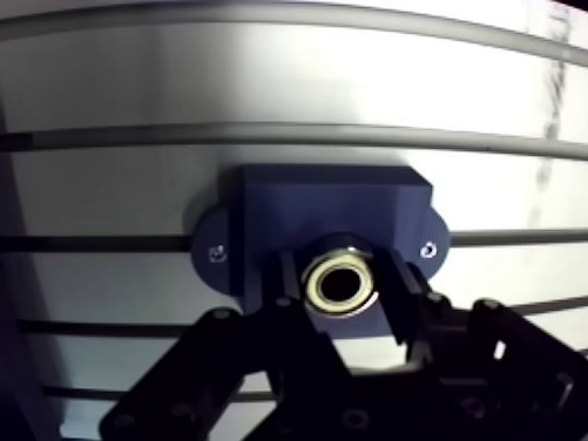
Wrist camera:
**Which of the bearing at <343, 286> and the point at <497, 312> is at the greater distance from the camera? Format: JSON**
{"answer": "bearing at <343, 286>"}

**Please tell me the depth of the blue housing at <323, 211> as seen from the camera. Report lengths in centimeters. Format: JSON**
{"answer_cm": 17}

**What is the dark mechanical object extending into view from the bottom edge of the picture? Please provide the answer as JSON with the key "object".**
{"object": "gripper"}

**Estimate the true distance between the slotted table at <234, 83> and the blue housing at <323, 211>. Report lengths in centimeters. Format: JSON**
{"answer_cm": 6}

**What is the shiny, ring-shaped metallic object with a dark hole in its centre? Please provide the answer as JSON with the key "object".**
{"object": "bearing"}

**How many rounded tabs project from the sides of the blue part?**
There are two rounded tabs.

